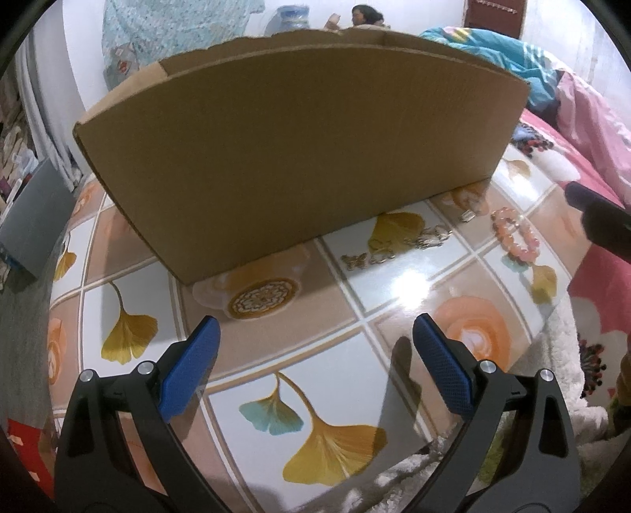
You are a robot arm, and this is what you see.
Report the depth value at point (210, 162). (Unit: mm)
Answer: 82 millimetres
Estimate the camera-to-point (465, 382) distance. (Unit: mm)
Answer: 60 millimetres
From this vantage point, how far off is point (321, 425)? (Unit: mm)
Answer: 94 millimetres
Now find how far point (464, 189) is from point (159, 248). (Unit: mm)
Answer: 240 millimetres
